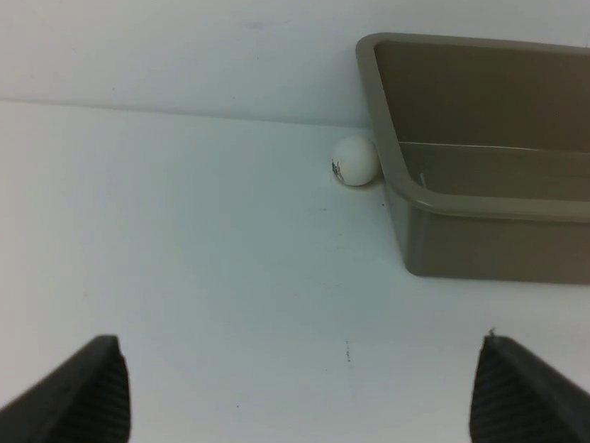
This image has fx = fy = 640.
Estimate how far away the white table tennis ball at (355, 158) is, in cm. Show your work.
Real size ≈ 4.0 cm
Opposite edges: (355, 136), (355, 186)
Size in pixels = 186 − 136 = 50 px
Distance from the camera = focal length × real size ÷ size in pixels = 640 × 4.0 ÷ 50 = 51.2 cm
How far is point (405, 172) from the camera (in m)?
0.392
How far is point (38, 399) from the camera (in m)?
0.090
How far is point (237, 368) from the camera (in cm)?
38.0
